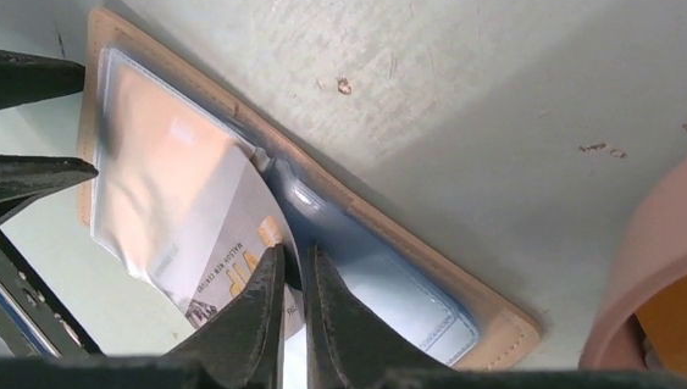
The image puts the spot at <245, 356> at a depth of 74 millimeters.
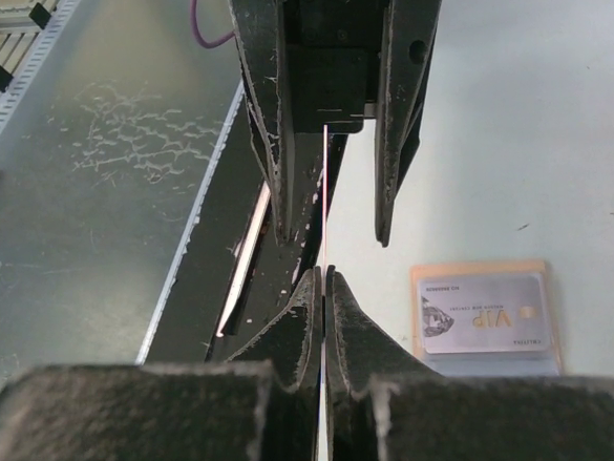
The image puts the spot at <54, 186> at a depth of 539 millimeters.
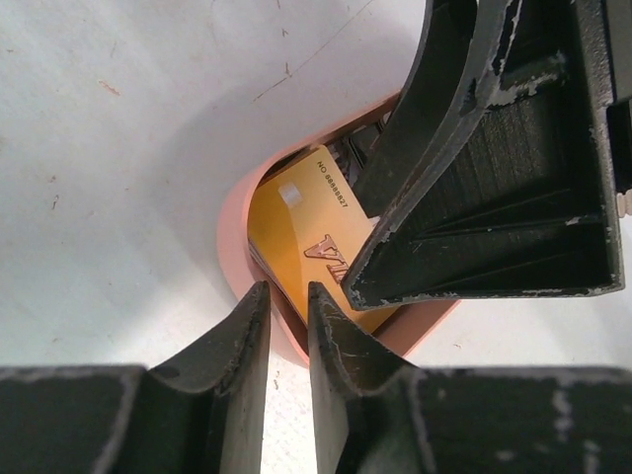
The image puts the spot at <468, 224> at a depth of 127 millimeters.
